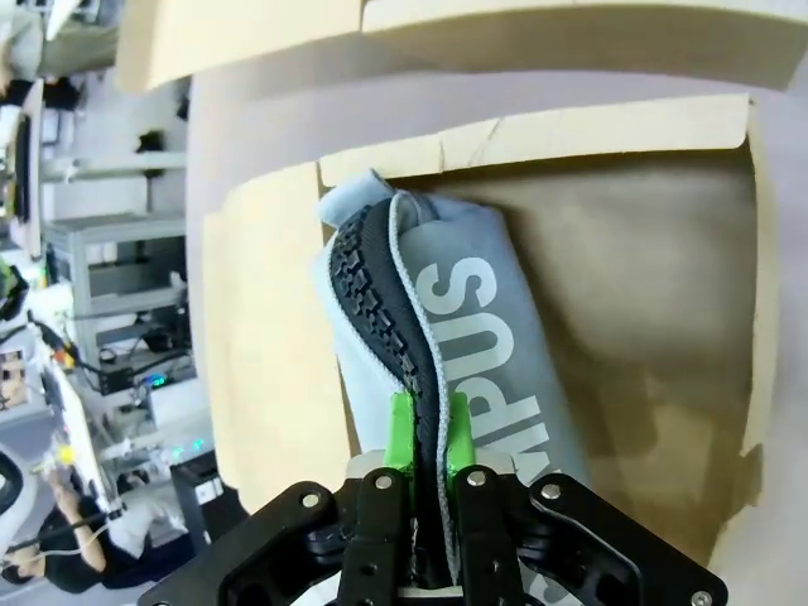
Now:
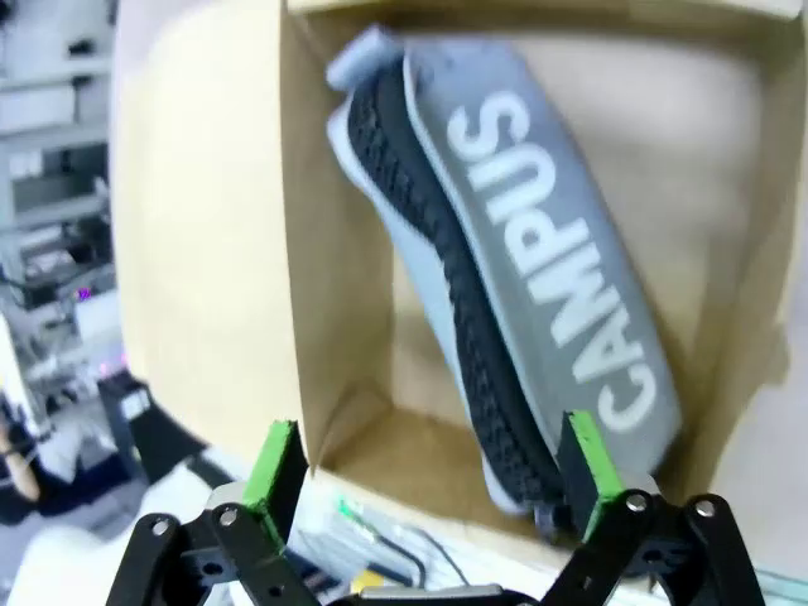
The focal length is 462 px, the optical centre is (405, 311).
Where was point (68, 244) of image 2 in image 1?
[144, 332]
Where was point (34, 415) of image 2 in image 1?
[105, 493]
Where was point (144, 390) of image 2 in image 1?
[217, 479]
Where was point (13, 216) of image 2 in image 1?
[89, 303]
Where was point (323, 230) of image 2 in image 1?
hidden
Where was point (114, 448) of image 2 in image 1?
[184, 530]
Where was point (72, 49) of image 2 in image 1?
[143, 139]
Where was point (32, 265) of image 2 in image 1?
[107, 350]
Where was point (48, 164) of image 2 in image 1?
[123, 253]
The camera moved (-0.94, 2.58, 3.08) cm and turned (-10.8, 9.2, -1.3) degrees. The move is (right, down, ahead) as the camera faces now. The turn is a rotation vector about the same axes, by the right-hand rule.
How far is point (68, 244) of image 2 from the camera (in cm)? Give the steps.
Match in image 1: (144, 332)
Lens distortion: too large to triangulate
Depth by eye ≈ 166.1 cm
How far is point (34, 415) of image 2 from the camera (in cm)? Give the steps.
Match in image 1: (105, 493)
Lens distortion: too large to triangulate
Depth by eye ≈ 138.2 cm
